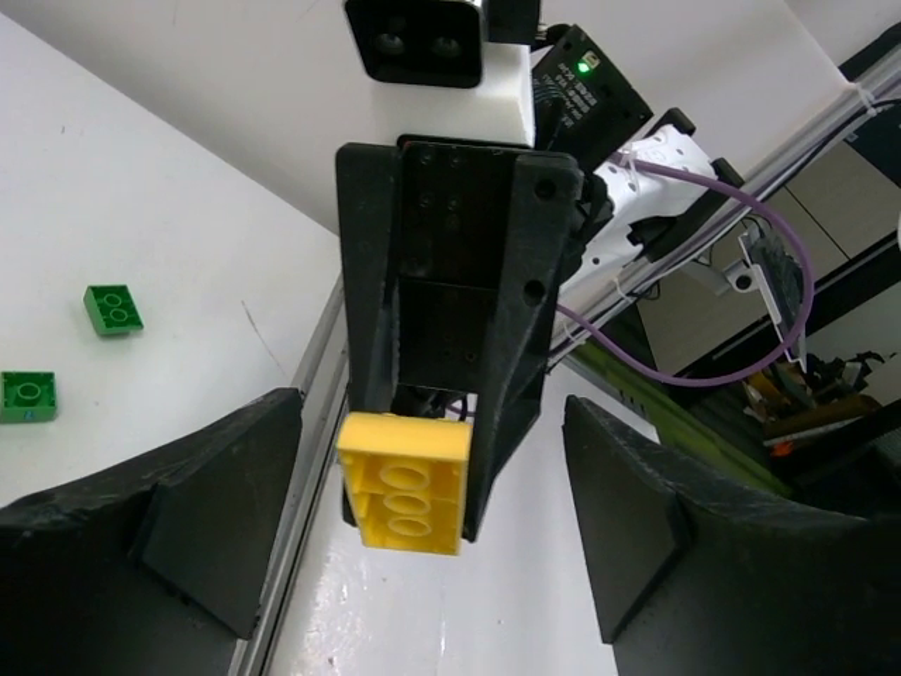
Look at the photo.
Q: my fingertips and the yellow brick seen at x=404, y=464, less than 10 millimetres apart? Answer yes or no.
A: No
